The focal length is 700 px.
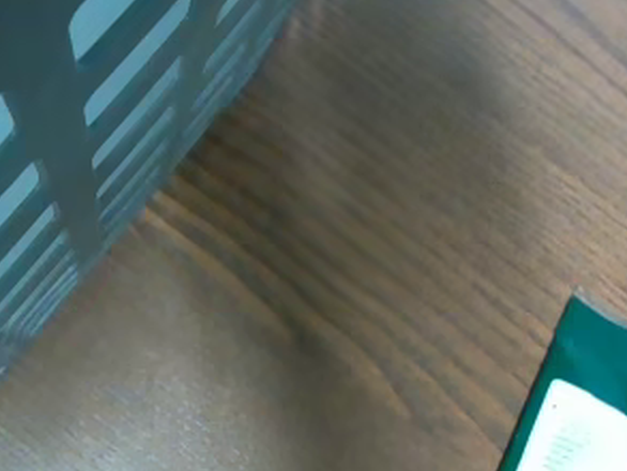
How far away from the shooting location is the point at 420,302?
0.997 ft

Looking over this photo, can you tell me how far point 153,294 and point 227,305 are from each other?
31 millimetres

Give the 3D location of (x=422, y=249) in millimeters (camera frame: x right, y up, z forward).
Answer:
(48, -6, 310)

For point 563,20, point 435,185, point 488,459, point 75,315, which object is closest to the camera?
point 75,315

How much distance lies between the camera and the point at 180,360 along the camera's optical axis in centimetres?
27.6

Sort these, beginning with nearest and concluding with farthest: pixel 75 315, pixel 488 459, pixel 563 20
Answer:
pixel 75 315
pixel 488 459
pixel 563 20

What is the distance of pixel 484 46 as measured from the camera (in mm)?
342

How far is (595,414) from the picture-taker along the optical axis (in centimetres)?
30.2

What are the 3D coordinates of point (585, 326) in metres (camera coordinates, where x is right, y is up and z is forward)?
(0.123, -0.041, 0.317)

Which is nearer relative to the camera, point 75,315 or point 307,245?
point 75,315

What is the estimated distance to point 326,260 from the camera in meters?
0.300

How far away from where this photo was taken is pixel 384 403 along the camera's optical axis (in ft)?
0.950

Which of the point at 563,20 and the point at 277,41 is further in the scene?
the point at 563,20

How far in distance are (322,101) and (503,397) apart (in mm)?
153

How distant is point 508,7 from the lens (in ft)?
1.151

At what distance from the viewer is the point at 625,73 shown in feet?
1.169

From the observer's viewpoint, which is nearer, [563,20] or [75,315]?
[75,315]

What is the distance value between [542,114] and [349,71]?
0.096m

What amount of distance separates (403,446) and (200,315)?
0.331 feet

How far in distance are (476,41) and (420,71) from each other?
3.4 centimetres

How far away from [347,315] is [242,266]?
0.161 feet

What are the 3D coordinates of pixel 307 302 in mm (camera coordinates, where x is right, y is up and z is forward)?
(-3, -29, 293)

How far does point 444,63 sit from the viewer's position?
33.5cm
